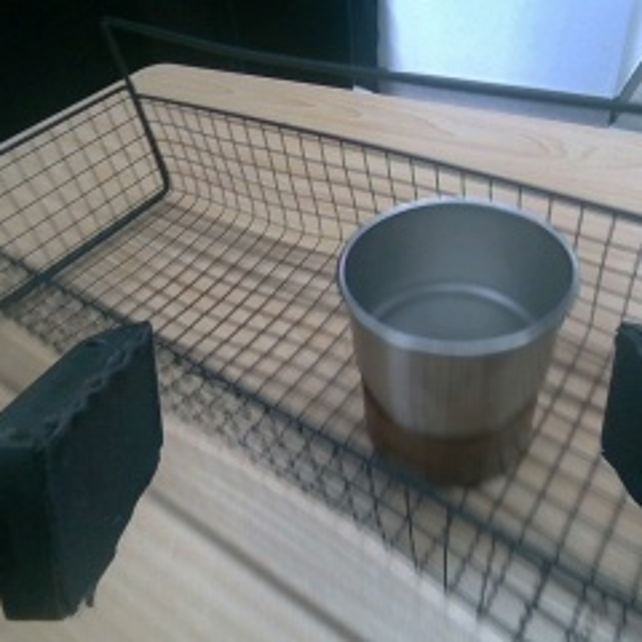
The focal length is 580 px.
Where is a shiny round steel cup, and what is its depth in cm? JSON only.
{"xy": [458, 287], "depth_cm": 23.6}
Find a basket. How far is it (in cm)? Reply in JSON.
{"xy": [167, 212], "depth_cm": 40.4}
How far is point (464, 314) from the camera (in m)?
0.227
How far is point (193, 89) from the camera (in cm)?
57.2
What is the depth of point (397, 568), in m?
0.208
